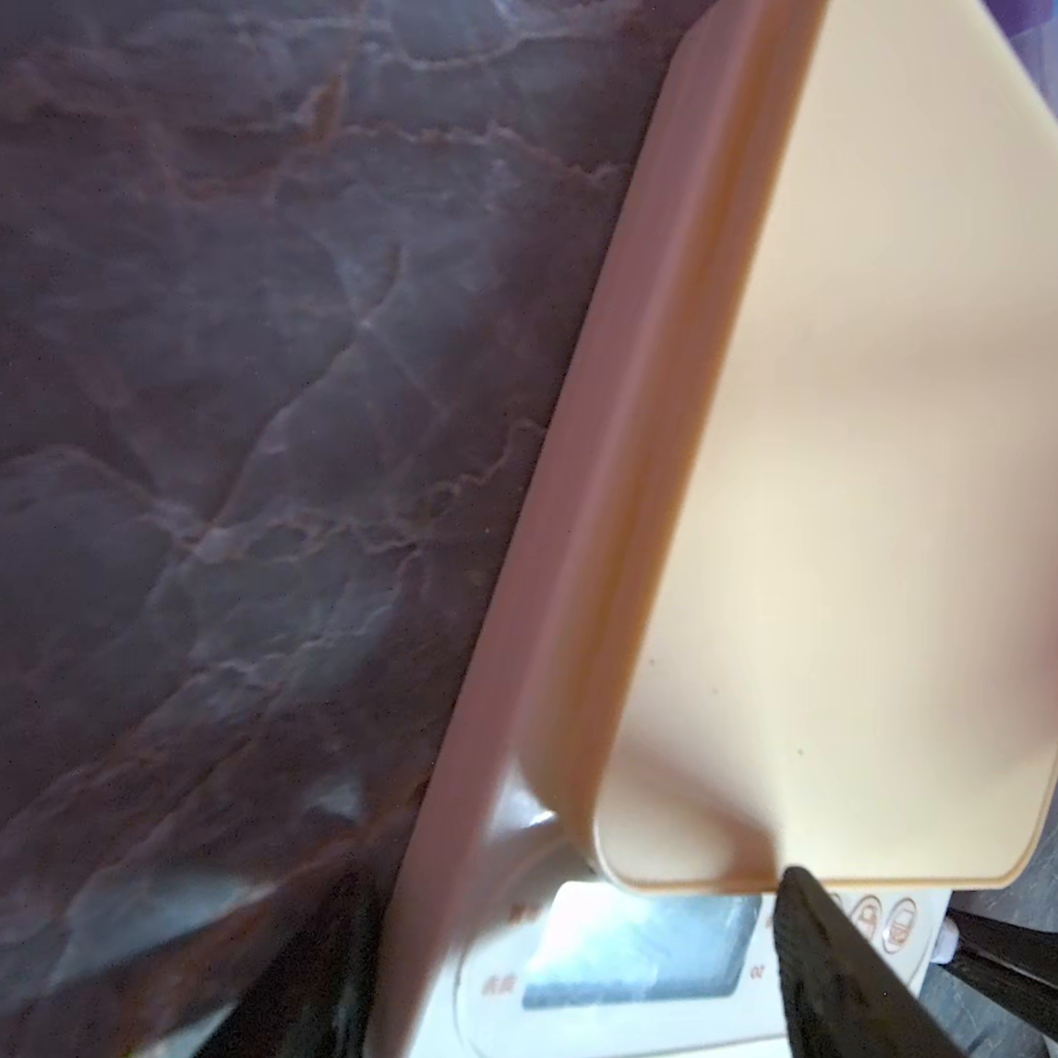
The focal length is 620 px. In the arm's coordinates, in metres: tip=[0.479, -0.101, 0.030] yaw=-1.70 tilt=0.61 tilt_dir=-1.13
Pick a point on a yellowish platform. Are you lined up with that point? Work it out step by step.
Yellowish platform: at (893, 431)
Where the gripper would land, going straight down: (575, 902)
Offset right in the image ≈ 0.049 m
Offset up in the image ≈ 0.067 m
Image right, in the arm's axes = (cos(yaw), sin(yaw)) = (cos(-1.70), sin(-1.70)) = (-0.129, -0.992)
Image up, in the arm's axes = (-sin(yaw), cos(yaw)) = (0.992, -0.129)
Move = offset right · image right + offset up · image up = 0.049 · (-0.129, -0.992) + 0.067 · (0.992, -0.129) = (0.060, -0.057) m
Target = tip + move = (0.479, -0.101) + (0.060, -0.057) = (0.539, -0.158) m
Distance to move = √(0.060² + (-0.057)²) = 0.083 m
Lined up (within 0.02 m)? 0.083 ≥ 0.02, so no
